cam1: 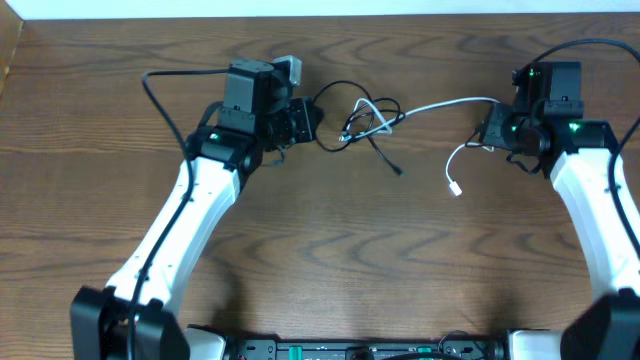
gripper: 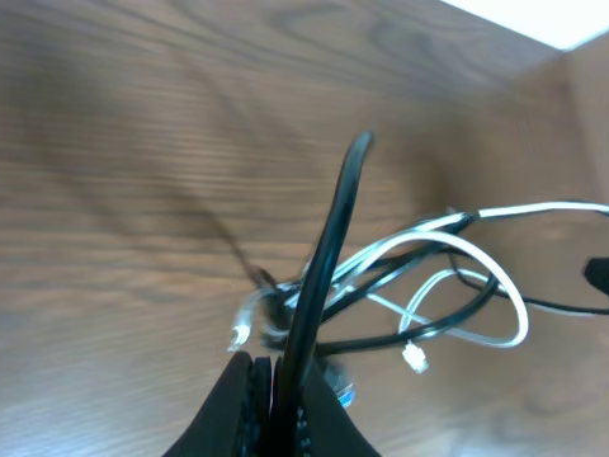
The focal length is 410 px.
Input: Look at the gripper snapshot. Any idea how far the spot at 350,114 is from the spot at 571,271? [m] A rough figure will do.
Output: 0.47 m
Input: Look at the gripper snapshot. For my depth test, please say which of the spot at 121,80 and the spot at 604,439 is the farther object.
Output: the spot at 604,439
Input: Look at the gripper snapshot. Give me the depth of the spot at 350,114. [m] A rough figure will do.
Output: 0.43 m
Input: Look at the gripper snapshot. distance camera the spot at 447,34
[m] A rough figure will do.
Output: 0.58 m
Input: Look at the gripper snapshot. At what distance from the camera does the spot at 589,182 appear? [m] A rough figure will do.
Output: 0.78 m
